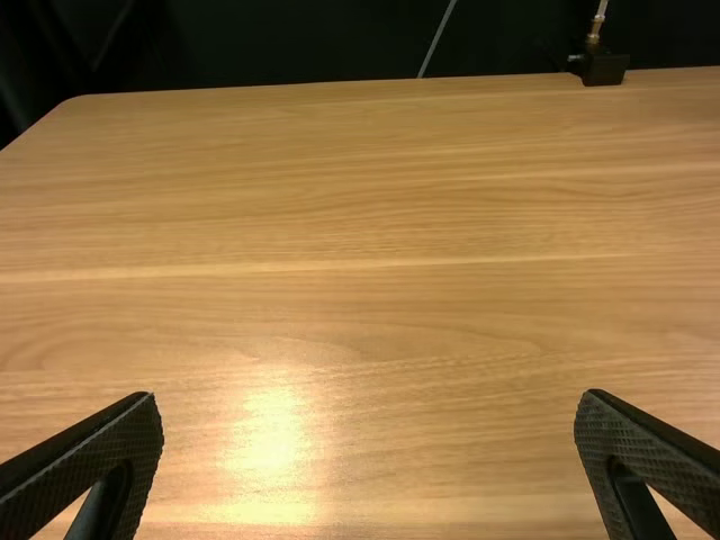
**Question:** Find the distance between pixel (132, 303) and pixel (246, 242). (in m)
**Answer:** Around 0.090 m.

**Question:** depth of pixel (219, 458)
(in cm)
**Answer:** Maybe 21.4 cm.

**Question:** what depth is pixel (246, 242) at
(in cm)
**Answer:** 33.7 cm, roughly.

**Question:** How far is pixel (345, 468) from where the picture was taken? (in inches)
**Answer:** Pixel (345, 468) sits about 8.2 in away.

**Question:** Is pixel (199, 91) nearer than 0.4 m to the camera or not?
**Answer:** nope

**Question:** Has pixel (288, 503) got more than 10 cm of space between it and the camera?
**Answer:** yep

